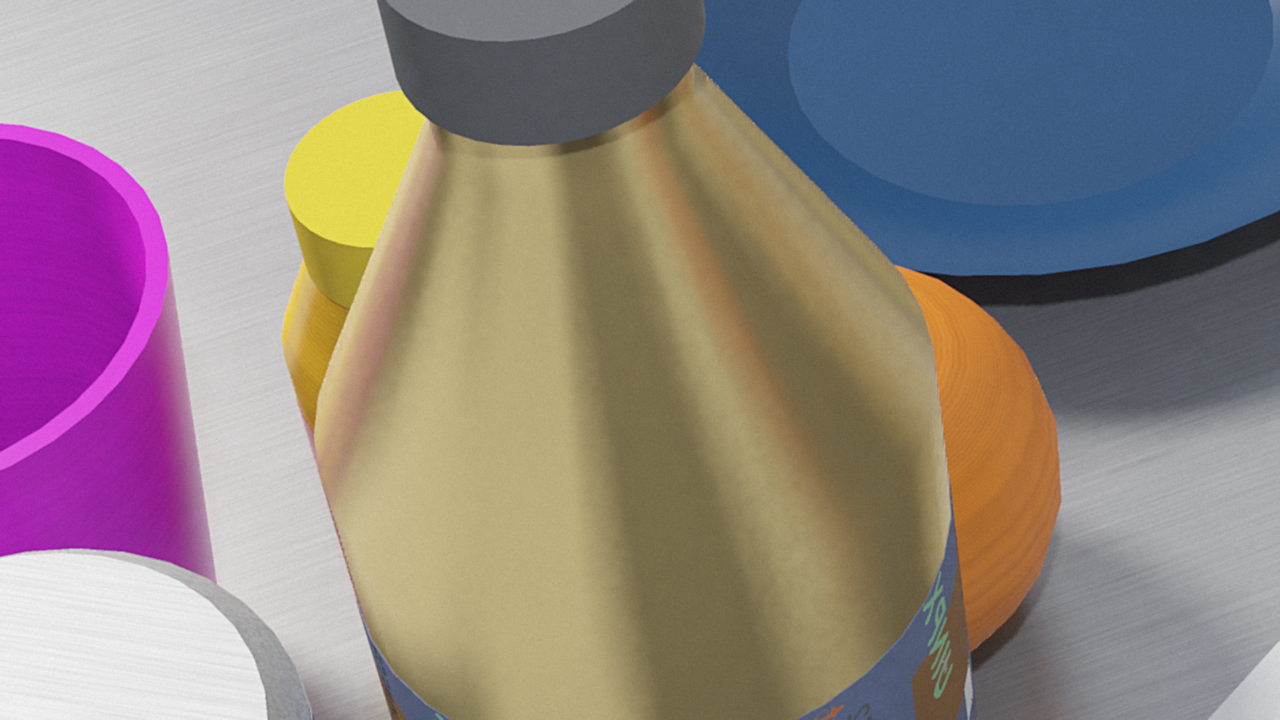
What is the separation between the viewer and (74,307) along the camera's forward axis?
53.5 centimetres

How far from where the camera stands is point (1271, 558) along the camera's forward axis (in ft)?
1.799

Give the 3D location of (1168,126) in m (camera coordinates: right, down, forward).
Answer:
(0.086, -0.038, 0.608)

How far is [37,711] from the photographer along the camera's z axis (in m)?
0.400

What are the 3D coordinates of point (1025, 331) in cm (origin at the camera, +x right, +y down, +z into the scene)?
(6.0, -0.4, 58.6)

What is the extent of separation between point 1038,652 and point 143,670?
179mm

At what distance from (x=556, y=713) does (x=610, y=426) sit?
0.035 m

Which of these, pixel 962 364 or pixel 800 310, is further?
pixel 962 364

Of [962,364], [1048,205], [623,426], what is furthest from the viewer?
[1048,205]

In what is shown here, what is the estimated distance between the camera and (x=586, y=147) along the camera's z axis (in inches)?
13.68

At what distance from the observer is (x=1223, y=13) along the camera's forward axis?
624 millimetres

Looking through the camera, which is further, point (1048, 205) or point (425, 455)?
point (1048, 205)

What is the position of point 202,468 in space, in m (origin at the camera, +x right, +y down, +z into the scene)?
(-0.069, 0.017, 0.590)

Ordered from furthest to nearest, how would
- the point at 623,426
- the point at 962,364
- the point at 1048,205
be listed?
1. the point at 1048,205
2. the point at 962,364
3. the point at 623,426

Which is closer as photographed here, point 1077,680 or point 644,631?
point 644,631

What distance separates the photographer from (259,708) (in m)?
0.396

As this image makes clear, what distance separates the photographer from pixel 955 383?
20.05 inches

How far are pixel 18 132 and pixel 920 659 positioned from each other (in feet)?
0.593

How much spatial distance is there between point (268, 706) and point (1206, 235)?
0.218 m

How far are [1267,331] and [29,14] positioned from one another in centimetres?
23.5

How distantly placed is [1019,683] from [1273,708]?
37 mm

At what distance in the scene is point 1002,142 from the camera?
610 mm

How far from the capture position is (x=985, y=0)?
0.635 m
